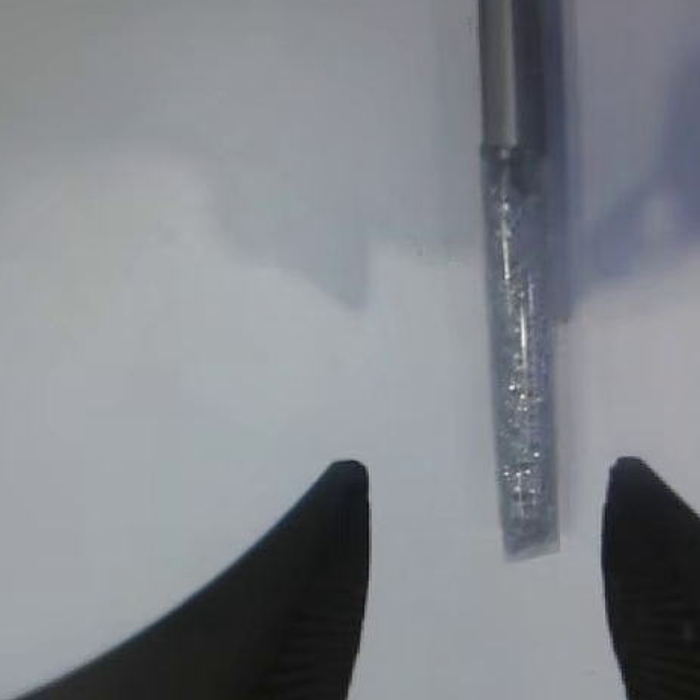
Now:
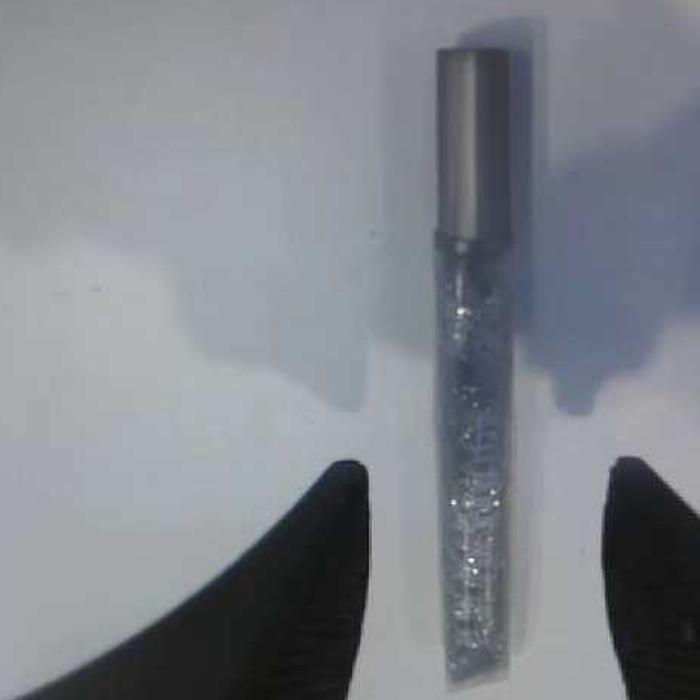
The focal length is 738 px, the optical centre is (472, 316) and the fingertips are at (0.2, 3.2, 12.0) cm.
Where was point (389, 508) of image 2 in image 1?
[448, 393]
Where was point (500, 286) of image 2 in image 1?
[538, 188]
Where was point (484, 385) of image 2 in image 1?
[527, 276]
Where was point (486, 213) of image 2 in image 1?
[525, 123]
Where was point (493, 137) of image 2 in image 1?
[528, 57]
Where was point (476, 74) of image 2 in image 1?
[512, 4]
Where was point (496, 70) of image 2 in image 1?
out of view
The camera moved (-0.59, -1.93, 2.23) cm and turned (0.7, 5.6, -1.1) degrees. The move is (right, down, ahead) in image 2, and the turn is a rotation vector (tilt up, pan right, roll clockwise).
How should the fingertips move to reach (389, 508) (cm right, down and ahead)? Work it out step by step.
Same point in image 1: (448, 393)
Lens distortion: small
Corrected for the turn = (448, 393) rotated by (-0.7, -5.6, 1.1) degrees = (374, 402)
Parallax in y = 402 - 508 = -106 px
Pixels from centre = 402 - 316 = 86 px
Depth = (focal length * move down - pixels from centre * move ahead) / parallax = (738 * (-1.93) - 86 * 2.23) / (-106) = (-1424.34 - 191.78) / (-106) = -1616.12 / (-106) = 15.2 cm
Right of the camera = (x - centre x) * depth / focal length = (389 - 472) * 15.2 / 738 = -1.7 cm
Down from the camera = (y - centre y) * depth / focal length = (508 - 316) * 15.2 / 738 = 4.0 cm
Offset = (right, down, depth) - fingertips = (-1.7, 4.0, 15.2) - (0.2, 3.2, 12.0) = (-1.9, 0.8, 3.2) cm
Between the fingers? no
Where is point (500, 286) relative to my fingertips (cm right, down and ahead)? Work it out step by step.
Same point in image 1: (538, 188)
Lens distortion: small
Corrected for the turn = (538, 188) rotated by (-0.7, -5.6, 1.1) degrees = (468, 198)
Parallax in y = 198 - 286 = -88 px
Pixels from centre = 198 - 316 = -118 px
Depth = (focal length * move down - pixels from centre * move ahead) / parallax = (738 * (-1.93) - (-118) * 2.23) / (-88) = (-1424.34 - (-263.14)) / (-88) = -1161.2 / (-88) = 13.2 cm
Right of the camera = (x - centre x) * depth / focal length = (500 - 472) * 13.2 / 738 = 0.5 cm
Down from the camera = (y - centre y) * depth / focal length = (286 - 316) * 13.2 / 738 = -0.5 cm
Offset = (right, down, depth) - fingertips = (0.5, -0.5, 13.2) - (0.2, 3.2, 12.0) = (0.3, -3.7, 1.2) cm
Between the fingers? no
